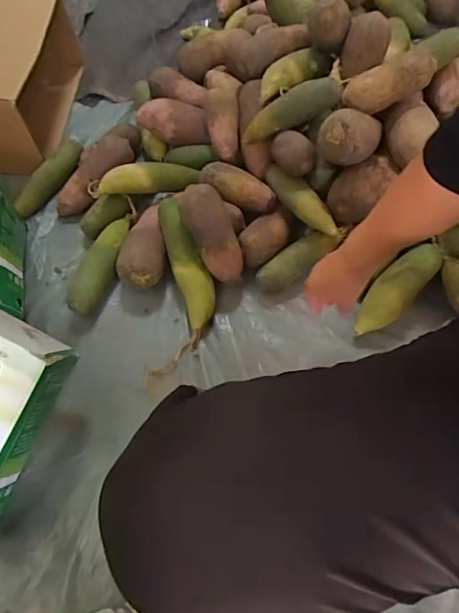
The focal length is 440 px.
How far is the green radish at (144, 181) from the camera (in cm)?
79.3
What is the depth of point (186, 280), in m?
0.68
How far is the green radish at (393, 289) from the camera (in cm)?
67.6
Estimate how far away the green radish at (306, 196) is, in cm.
73.4
